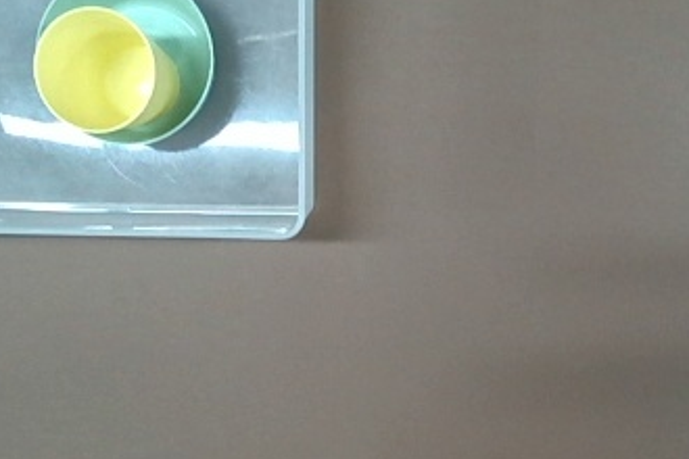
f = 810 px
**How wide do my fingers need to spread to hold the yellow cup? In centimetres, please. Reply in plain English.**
Maybe 8.6cm.

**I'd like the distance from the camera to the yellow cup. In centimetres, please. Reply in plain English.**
I'd say 56.2cm.

